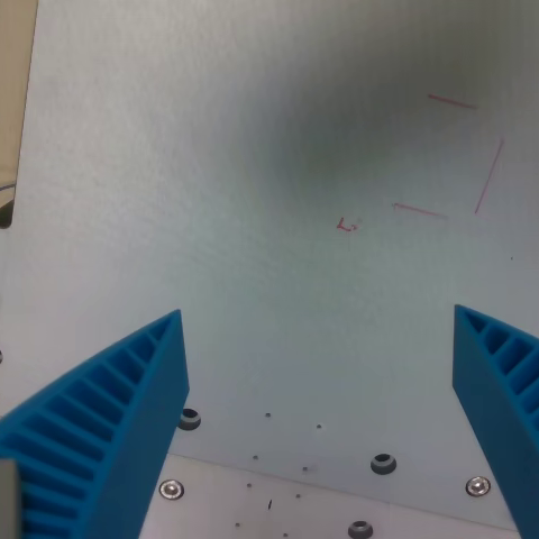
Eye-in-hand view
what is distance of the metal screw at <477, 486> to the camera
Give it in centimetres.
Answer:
49.0 centimetres
